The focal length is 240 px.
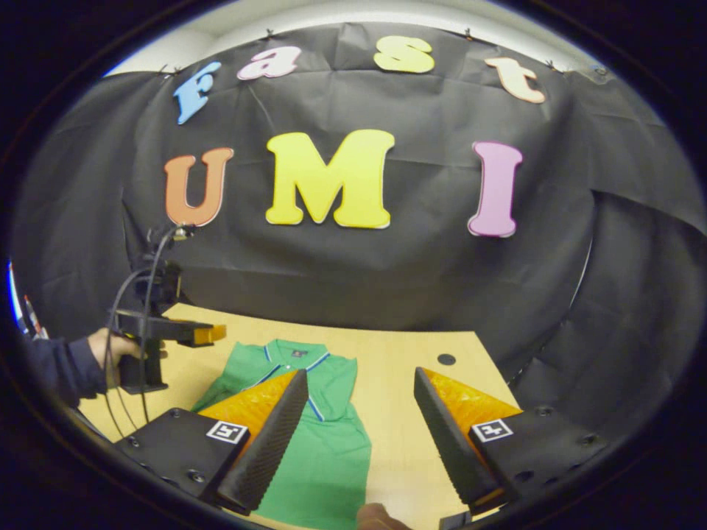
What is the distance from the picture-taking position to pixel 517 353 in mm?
689

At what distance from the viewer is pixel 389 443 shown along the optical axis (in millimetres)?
304

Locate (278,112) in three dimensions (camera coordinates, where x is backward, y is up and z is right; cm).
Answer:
(-54.8, 52.3, -22.8)

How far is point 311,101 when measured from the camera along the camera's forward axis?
1.749 feet

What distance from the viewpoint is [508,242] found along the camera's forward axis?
58.4 cm

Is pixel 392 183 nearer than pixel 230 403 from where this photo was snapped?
No

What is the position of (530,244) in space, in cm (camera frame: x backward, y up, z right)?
(-57.6, 7.6, 54.2)

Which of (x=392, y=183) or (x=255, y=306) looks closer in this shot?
(x=392, y=183)

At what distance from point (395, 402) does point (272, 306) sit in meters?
0.494

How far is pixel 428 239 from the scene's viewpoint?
60.5cm

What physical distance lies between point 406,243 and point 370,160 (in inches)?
10.59

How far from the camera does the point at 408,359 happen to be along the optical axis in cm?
56.9

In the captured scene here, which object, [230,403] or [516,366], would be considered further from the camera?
[516,366]

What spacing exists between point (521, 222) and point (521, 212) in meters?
0.035

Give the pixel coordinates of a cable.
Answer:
(146, 308)

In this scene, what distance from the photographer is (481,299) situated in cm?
65.3

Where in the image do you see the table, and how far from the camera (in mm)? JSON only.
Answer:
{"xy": [401, 397], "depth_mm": 432}

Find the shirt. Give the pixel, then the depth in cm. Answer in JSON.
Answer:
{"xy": [319, 449], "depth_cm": 28.2}

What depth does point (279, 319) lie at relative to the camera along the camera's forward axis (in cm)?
73.3

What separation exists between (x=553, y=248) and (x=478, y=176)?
37.6 cm
